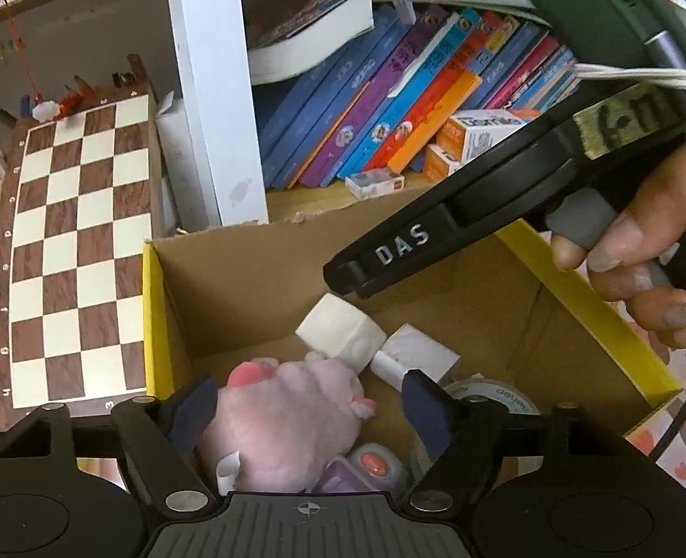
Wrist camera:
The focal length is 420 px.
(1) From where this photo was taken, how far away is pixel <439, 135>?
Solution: 41.8 cm.
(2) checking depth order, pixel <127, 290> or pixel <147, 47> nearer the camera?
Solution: Pixel <127, 290>.
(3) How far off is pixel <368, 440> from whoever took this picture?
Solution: 26.8 cm.
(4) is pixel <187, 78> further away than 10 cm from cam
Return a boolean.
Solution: True
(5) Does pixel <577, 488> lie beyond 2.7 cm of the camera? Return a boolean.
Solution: True
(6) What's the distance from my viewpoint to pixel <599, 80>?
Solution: 8.2 cm.
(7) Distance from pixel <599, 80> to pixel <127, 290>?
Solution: 27.8 cm.
